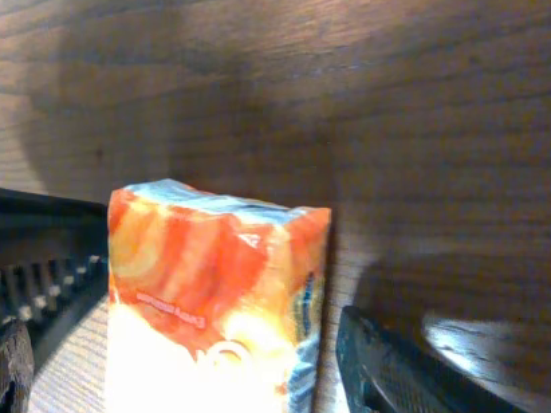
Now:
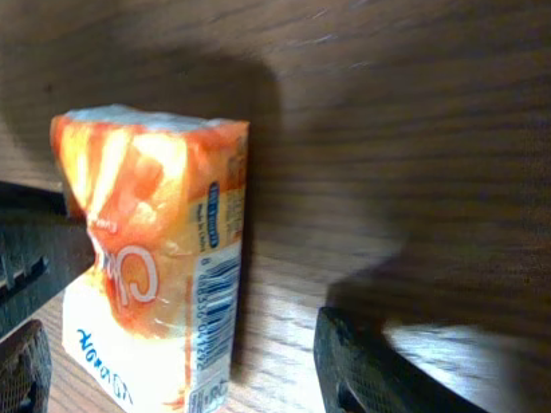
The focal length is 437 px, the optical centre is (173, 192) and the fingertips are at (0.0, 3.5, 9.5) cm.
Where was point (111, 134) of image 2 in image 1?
[197, 222]
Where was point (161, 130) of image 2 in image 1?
[259, 224]
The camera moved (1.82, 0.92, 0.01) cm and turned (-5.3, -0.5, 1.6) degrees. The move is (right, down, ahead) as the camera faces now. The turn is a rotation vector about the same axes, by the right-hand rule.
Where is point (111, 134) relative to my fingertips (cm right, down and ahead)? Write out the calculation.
In image 1: (197, 222)
Lens distortion: small
With the camera's turn undone = (197, 222) rotated by (5.3, 0.5, -1.6) degrees = (201, 181)
Disparity in x = 201 - 111 = 90 px
Pixels from centre = 201 - 173 = 28 px
Depth = (focal length · move right - pixels from centre · move ahead) / disparity = (437 · 1.82 - 28 · 0.01) / 90 = (795.34 - 0.28) / 90 = 795.06 / 90 = 8.8 cm
Right of the camera = (x - centre x) · depth / focal length = (111 - 173) · 8.8 / 437 = -1.2 cm
Down from the camera = (y - centre y) · depth / focal length = (134 - 192) · 8.8 / 437 = -1.2 cm
From the fingertips = (right, down, depth) - fingertips = (-1.2, -1.2, 8.8) - (0.0, 3.5, 9.5) = (-1.2, -4.7, -0.7) cm
Between the fingers? no
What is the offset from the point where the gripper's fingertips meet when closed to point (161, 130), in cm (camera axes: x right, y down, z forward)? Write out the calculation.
In image 1: (259, 224)
Lens distortion: small
With the camera's turn undone = (259, 224) rotated by (5.3, 0.5, -1.6) degrees = (263, 181)
Disparity in x = 263 - 161 = 102 px
Pixels from centre = 263 - 173 = 90 px
Depth = (focal length · move right - pixels from centre · move ahead) / disparity = (437 · 1.82 - 90 · 0.01) / 102 = (795.34 - 0.9) / 102 = 794.44 / 102 = 7.8 cm
Right of the camera = (x - centre x) · depth / focal length = (161 - 173) · 7.8 / 437 = -0.2 cm
Down from the camera = (y - centre y) · depth / focal length = (130 - 192) · 7.8 / 437 = -1.1 cm
From the fingertips = (right, down, depth) - fingertips = (-0.2, -1.1, 7.8) - (0.0, 3.5, 9.5) = (-0.2, -4.6, -1.7) cm
Between the fingers? no
